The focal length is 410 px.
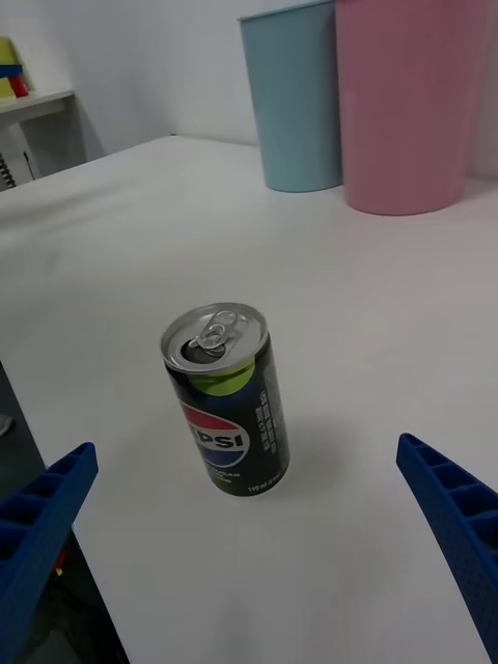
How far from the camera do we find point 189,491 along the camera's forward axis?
242mm

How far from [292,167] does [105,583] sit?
0.550 metres

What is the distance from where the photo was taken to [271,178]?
0.628 meters

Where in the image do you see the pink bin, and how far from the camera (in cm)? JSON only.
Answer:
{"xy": [410, 105], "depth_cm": 41.7}

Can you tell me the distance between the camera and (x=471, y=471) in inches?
8.74

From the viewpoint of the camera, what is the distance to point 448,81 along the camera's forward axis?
0.402 m

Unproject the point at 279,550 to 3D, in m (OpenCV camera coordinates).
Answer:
(0.018, 0.110, 0.206)

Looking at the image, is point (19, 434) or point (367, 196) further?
point (367, 196)

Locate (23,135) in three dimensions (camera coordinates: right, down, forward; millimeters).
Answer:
(-1313, -1185, 2389)

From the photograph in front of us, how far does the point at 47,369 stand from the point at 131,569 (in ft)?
0.697

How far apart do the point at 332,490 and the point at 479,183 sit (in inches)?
19.33

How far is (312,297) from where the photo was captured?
38.4cm

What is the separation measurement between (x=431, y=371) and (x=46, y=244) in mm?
565

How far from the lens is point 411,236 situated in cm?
44.7

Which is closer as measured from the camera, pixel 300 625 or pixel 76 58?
pixel 300 625

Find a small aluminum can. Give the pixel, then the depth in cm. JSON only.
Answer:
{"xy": [227, 412], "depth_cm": 18.6}

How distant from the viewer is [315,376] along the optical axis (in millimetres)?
301

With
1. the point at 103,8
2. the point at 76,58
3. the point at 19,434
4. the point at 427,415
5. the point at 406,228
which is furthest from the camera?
the point at 76,58

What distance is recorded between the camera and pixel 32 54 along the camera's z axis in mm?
1635

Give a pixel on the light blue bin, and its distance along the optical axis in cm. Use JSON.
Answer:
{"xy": [294, 97], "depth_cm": 52.6}
